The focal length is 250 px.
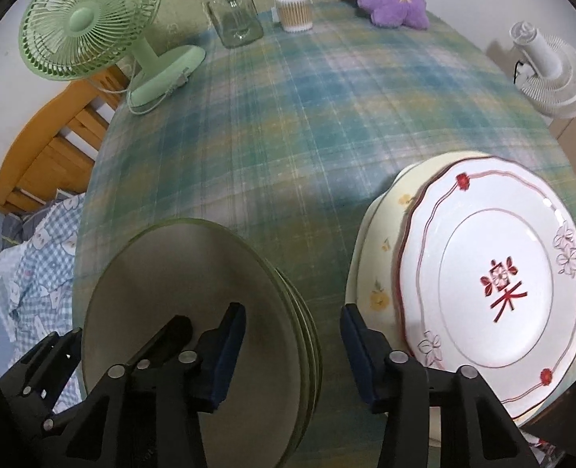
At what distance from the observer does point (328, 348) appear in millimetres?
159

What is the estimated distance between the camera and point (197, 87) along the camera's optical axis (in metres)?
0.302

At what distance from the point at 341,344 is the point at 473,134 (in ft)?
0.810

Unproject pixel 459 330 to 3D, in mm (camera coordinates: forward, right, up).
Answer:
(120, 109, -60)

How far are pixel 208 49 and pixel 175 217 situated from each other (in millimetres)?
364

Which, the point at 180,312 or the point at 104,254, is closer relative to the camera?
the point at 180,312

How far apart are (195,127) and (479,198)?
0.298m

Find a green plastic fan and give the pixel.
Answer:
(90, 25)

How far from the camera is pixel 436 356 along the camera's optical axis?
104 millimetres

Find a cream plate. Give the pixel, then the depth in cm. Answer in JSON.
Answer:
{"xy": [378, 269], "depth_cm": 13.1}

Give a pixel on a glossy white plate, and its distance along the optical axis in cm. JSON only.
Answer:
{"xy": [494, 289], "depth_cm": 12.1}

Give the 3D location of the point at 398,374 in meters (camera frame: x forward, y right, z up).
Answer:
(0.065, 0.036, -0.045)

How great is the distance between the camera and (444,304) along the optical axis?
127 millimetres

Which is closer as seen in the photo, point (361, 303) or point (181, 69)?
point (361, 303)

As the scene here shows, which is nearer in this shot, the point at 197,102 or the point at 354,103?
the point at 354,103

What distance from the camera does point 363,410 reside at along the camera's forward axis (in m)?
0.137

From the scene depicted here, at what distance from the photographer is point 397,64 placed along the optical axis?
0.247m

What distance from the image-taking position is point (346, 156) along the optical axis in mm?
208

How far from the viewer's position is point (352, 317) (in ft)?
0.324

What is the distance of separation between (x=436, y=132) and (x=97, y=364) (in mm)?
326
